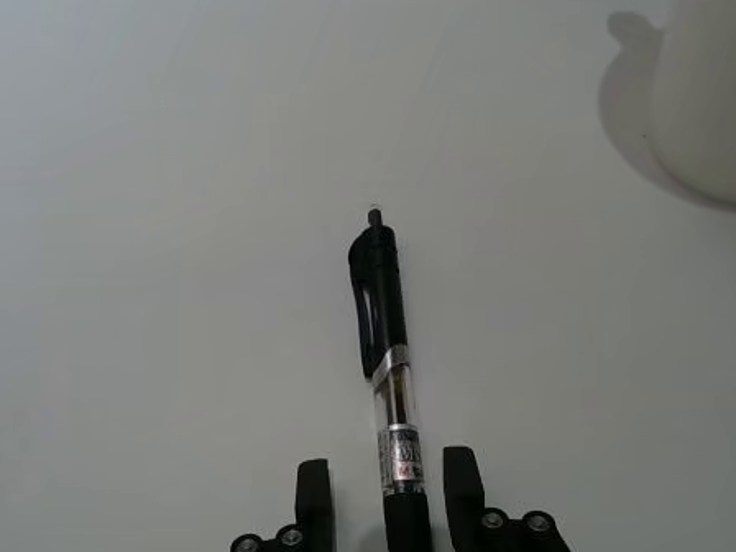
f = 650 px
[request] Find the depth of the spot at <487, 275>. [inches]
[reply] 8.3 inches
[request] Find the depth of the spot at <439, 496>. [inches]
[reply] 7.1 inches
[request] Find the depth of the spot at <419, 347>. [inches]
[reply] 7.9 inches
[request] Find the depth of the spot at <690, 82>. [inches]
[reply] 7.6 inches
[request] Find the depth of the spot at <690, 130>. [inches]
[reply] 8.1 inches
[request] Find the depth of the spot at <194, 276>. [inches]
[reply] 8.6 inches
